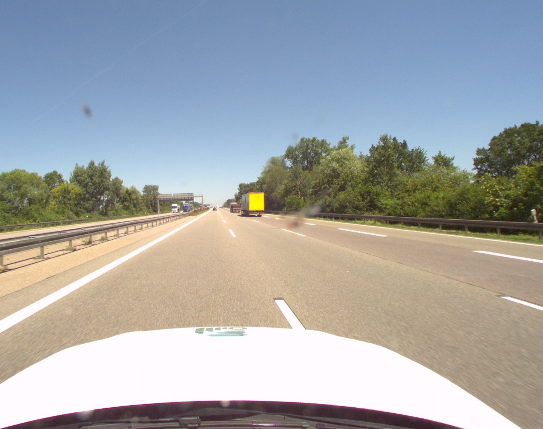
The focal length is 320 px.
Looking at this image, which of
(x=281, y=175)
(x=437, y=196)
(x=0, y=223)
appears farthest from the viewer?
(x=281, y=175)

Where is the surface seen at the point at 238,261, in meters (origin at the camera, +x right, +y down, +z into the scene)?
(-1.01, 1.32, 9.09)

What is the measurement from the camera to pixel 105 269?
7.68 meters

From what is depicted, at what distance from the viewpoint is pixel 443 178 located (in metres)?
27.8

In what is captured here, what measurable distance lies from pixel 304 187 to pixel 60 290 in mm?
54781

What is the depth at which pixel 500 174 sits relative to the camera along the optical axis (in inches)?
777

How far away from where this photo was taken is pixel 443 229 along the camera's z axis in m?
21.4

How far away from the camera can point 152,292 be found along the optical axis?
5.58 metres

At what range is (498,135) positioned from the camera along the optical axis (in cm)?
8503

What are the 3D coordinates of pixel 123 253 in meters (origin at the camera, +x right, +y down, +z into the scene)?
(-5.15, 1.35, 10.46)

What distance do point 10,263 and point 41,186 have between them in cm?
8070

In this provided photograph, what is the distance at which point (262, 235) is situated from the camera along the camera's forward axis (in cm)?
1795

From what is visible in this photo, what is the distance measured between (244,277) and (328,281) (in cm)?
175

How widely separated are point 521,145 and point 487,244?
77.1 m

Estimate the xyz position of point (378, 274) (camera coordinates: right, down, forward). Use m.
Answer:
(2.28, 1.32, 7.75)

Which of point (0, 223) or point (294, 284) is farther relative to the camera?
point (0, 223)

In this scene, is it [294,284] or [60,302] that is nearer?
[60,302]

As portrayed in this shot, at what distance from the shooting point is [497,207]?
19897mm

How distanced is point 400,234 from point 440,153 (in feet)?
52.6

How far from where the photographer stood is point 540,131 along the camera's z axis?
251 ft

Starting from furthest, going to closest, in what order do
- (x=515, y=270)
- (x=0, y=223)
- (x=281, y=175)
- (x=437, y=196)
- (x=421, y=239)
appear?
1. (x=281, y=175)
2. (x=0, y=223)
3. (x=437, y=196)
4. (x=421, y=239)
5. (x=515, y=270)

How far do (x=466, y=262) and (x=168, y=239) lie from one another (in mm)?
11856

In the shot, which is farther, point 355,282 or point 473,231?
point 473,231
